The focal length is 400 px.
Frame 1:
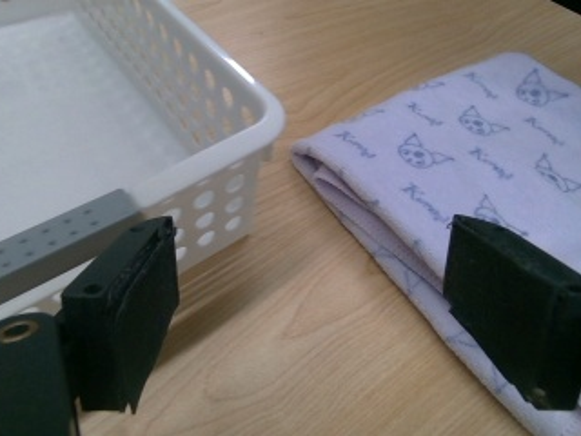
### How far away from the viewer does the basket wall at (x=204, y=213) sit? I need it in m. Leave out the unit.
0.162

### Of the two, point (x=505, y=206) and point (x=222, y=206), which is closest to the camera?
point (x=222, y=206)

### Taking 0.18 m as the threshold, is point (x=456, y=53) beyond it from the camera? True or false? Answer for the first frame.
true

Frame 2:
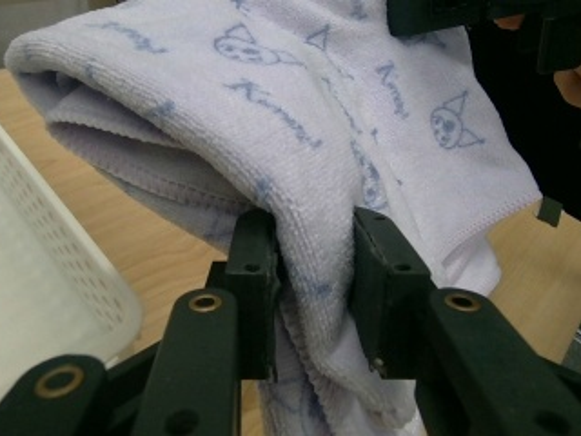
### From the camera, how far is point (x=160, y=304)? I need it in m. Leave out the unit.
0.272

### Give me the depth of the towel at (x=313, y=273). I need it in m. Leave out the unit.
0.086

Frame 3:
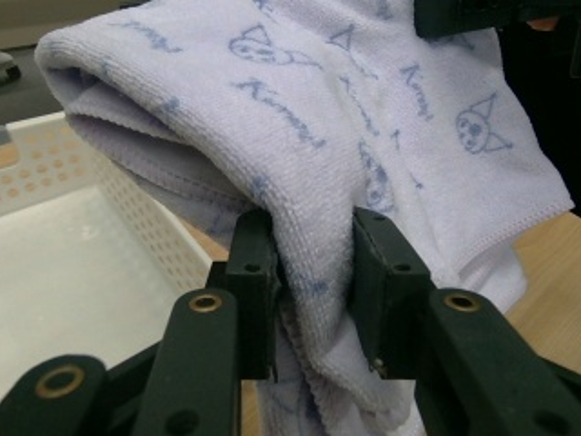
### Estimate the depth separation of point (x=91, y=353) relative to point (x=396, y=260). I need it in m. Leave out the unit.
0.202

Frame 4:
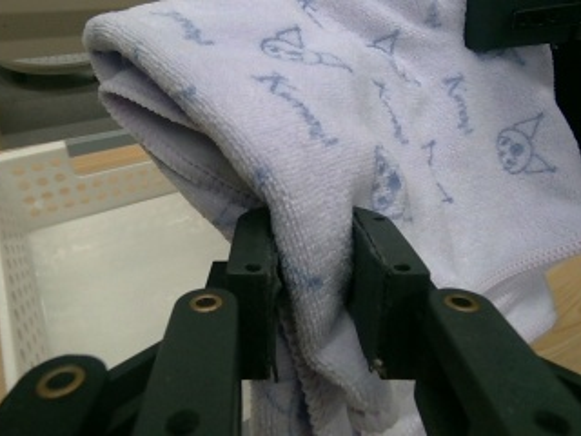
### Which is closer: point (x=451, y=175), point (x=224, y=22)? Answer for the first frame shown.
point (x=451, y=175)

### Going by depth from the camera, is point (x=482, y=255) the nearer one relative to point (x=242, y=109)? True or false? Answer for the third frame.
false

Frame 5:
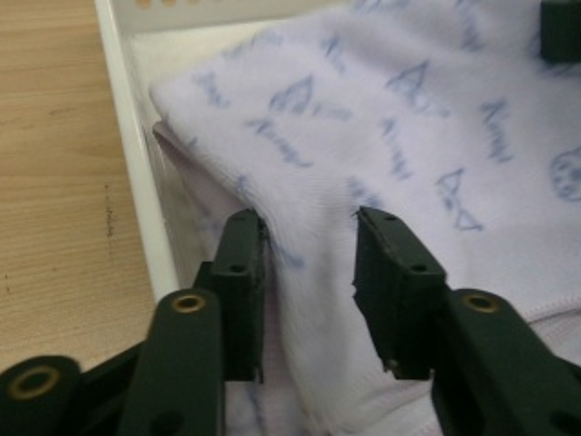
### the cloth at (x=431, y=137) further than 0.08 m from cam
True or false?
true

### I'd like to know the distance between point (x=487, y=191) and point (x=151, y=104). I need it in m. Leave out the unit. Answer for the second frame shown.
0.151

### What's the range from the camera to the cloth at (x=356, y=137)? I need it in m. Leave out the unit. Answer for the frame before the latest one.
0.095

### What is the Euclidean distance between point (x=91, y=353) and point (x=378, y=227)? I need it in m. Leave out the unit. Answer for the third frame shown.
0.269

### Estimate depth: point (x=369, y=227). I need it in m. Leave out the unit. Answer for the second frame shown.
0.089

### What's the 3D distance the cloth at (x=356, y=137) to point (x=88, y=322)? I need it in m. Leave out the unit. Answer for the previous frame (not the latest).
0.299

